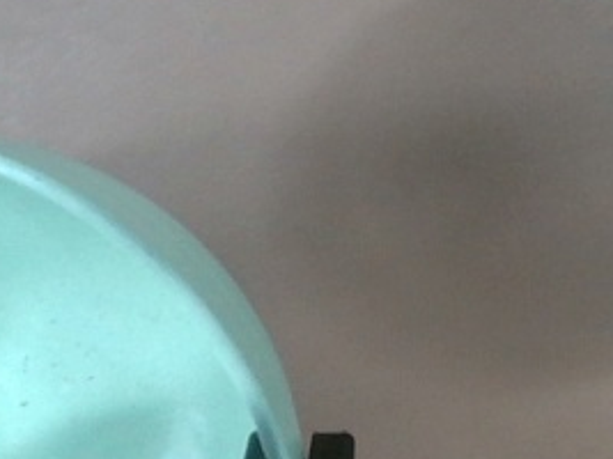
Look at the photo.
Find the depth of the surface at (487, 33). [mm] Roughly 274 mm.
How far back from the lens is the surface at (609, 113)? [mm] Close to 274 mm.
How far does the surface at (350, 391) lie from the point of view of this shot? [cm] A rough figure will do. 33 cm, roughly.
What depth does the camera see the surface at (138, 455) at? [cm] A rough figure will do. Around 19 cm.
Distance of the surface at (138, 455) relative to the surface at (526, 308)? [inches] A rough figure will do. 6 in
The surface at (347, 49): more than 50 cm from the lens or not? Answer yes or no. no
